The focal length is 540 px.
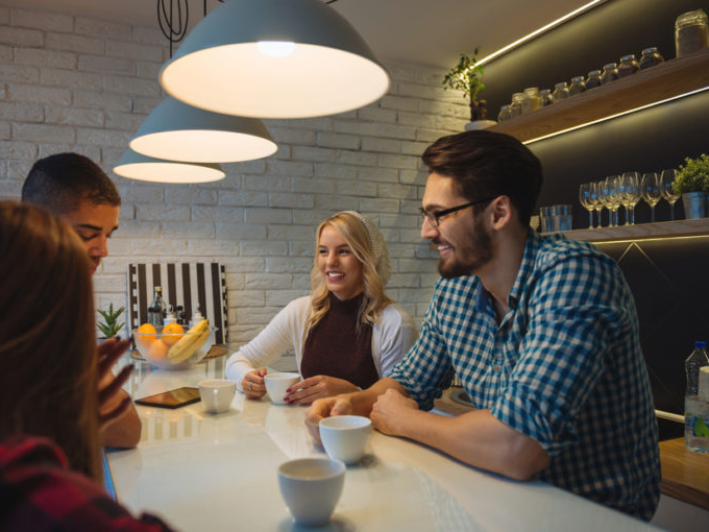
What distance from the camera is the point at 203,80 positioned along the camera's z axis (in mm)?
1121

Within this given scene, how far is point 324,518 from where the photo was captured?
2.36 ft

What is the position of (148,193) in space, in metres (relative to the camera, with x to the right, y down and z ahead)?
(-1.15, -0.41, 3.02)

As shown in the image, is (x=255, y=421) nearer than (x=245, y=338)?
Yes

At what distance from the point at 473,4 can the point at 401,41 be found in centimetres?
56

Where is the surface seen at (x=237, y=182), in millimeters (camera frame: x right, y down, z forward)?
(-699, -499, 3216)

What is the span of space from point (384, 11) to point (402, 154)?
997 mm

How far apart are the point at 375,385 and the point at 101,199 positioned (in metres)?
0.87

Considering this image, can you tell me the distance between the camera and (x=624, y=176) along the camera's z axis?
2.31 m

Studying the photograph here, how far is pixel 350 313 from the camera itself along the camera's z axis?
2096 mm

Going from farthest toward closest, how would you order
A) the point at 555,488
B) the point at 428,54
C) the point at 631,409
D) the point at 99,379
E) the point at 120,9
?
1. the point at 428,54
2. the point at 120,9
3. the point at 631,409
4. the point at 555,488
5. the point at 99,379

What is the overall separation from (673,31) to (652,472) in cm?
210

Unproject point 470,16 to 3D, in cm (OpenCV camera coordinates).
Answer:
(63, -136, 297)

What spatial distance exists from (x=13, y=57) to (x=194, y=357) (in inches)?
78.3

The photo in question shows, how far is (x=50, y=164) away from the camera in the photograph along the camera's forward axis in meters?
1.37

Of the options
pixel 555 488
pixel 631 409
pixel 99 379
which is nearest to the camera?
pixel 99 379

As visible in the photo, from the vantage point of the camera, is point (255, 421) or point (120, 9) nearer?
point (255, 421)

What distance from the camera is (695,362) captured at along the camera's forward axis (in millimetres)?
2133

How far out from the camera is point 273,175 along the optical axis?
3.31 meters

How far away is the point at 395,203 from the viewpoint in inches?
144

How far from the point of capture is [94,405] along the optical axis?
515 millimetres

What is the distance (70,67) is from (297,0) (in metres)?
2.49

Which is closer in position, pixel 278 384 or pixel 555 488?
pixel 555 488
